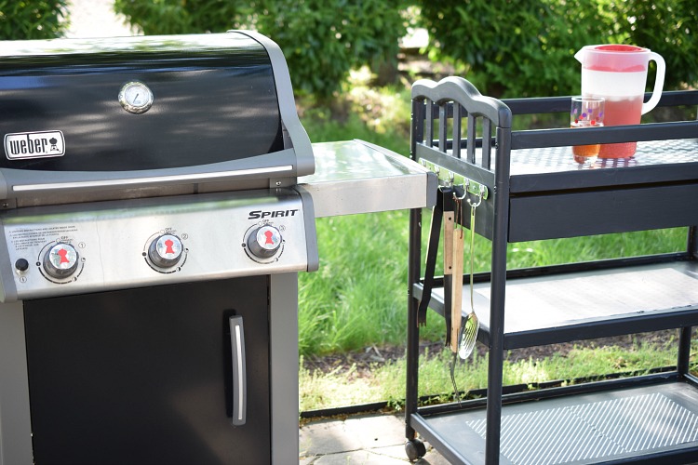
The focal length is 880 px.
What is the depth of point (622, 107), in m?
2.326
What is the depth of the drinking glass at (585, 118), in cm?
234.4
